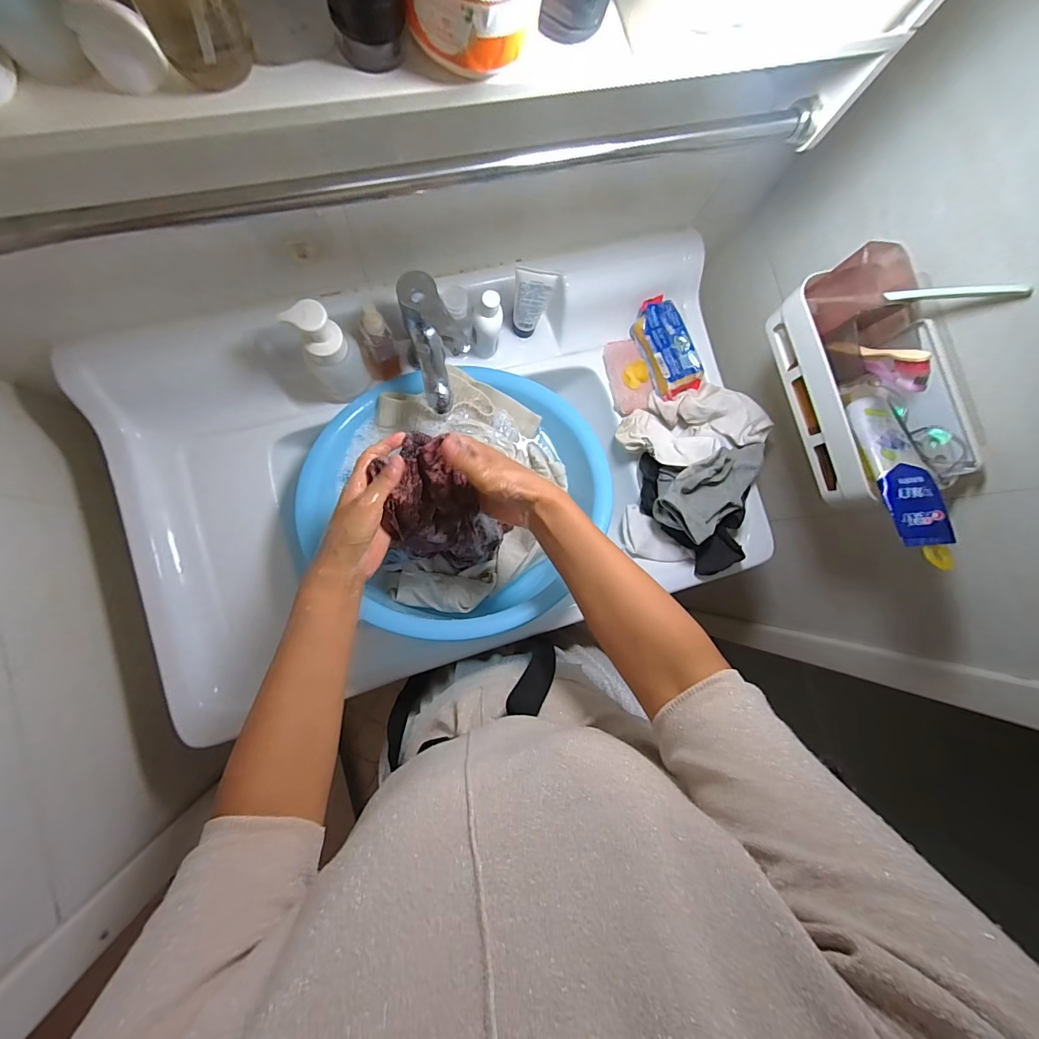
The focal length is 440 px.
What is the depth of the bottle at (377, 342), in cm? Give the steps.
Edge pixels: (364, 307), (390, 380)
True span ≈ 9.4 cm
Span in the image = sqrt((390 - 364)^2 + (380 - 307)^2) = 77 px
Depth = focal length * true span / span in the image = 440 * 9.4 / 77 = 53.7 cm
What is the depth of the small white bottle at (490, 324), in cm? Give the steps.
Edge pixels: (487, 289), (489, 359)
True span ≈ 9.2 cm
Span in the image = sqrt((489 - 487)^2 + (359 - 289)^2) = 70 px
Depth = focal length * true span / span in the image = 440 * 9.2 / 70 = 57.8 cm
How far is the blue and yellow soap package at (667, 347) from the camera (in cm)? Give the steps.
Edge pixels: (644, 301), (685, 391)
True span ≈ 14.3 cm
Span in the image = sqrt((685 - 644)^2 + (391 - 301)^2) = 99 px
Depth = focal length * true span / span in the image = 440 * 14.3 / 99 = 63.6 cm
